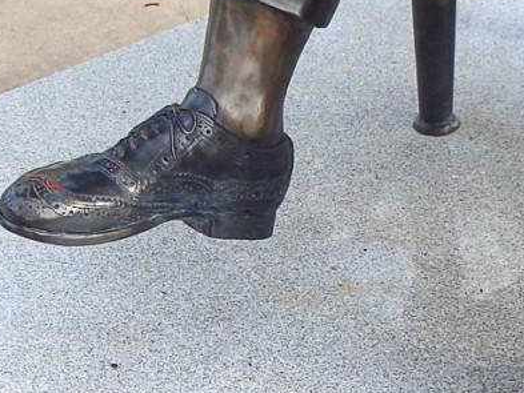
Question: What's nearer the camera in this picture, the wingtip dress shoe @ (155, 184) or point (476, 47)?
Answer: The wingtip dress shoe @ (155, 184) is nearer.

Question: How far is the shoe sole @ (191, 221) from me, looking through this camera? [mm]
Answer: 1993 mm from the camera.

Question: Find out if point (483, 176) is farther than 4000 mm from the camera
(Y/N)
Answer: N.

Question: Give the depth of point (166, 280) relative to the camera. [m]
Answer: 2.120 m from the camera.

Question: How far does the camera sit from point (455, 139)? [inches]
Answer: Point (455, 139) sits about 92.9 in away.

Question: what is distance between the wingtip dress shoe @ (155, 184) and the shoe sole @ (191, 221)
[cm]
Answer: They're about 6.2 cm apart.

